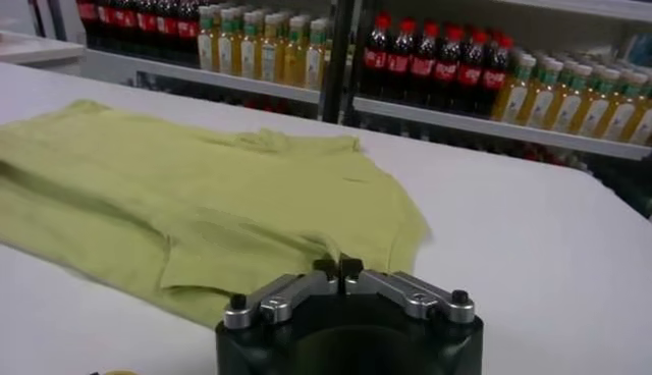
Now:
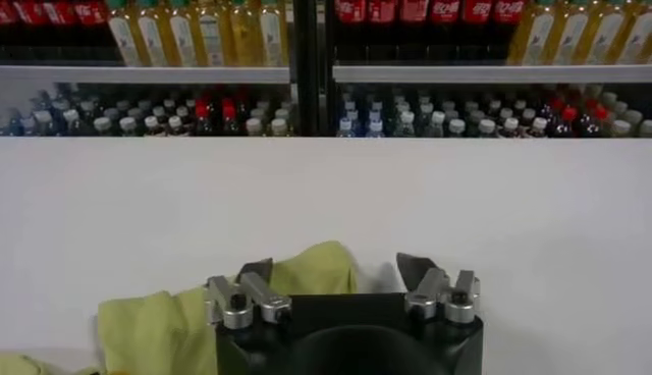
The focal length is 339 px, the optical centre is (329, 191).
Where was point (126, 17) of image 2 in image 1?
[211, 36]
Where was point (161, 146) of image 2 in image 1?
[229, 109]
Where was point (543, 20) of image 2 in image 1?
[519, 91]
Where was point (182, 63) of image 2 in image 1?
[242, 74]
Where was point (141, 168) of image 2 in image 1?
[216, 117]
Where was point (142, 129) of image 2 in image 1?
hidden
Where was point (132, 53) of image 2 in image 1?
[208, 61]
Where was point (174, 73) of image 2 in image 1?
[234, 81]
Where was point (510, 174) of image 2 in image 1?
[433, 160]
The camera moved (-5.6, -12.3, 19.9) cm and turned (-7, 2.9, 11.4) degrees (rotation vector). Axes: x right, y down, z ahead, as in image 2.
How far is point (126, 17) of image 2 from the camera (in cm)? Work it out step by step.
In image 1: (211, 36)
Lens distortion: small
With the camera's turn undone = (211, 36) rotated by (7, -2.9, -11.4) degrees = (148, 10)
Parallax in x = 148 - 126 = 22 px
Pixels from centre = 148 - 329 = -181 px
Depth = (focal length · move right - pixels from centre · move ahead) / parallax = (339 · (-5.6) - (-181) · 19.9) / 22 = (-1898.4 - (-3601.9)) / 22 = 1703.5 / 22 = 77.4 cm
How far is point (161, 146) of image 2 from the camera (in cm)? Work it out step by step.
In image 1: (229, 109)
Lens distortion: small
With the camera's turn undone = (229, 109) rotated by (7, -2.9, -11.4) degrees = (187, 87)
Parallax in y = 87 - 146 = -59 px
Pixels from centre = 87 - 191 = -104 px
Depth = (focal length · move down - pixels from centre · move ahead) / parallax = (339 · (-12.3) - (-104) · 19.9) / (-59) = (-4169.7 - (-2069.6)) / (-59) = -2100.1 / (-59) = 35.6 cm
